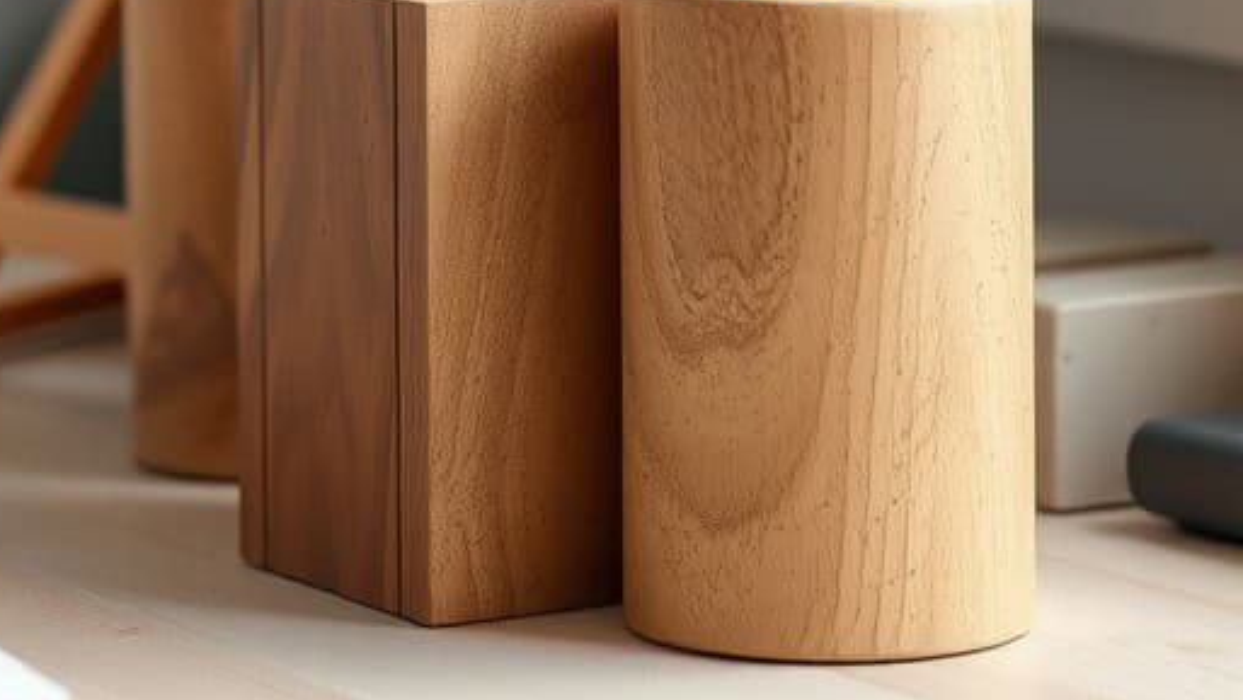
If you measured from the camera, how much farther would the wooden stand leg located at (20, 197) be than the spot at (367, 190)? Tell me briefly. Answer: The gap is 22 cm.
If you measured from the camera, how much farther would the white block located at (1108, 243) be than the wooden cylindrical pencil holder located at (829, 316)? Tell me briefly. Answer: The gap is 15 cm.
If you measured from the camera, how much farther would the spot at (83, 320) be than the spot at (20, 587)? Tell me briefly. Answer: The gap is 24 cm.
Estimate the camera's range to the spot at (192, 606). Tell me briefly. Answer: I'd say 96 cm.
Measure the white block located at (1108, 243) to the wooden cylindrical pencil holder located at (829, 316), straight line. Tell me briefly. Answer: 16 cm
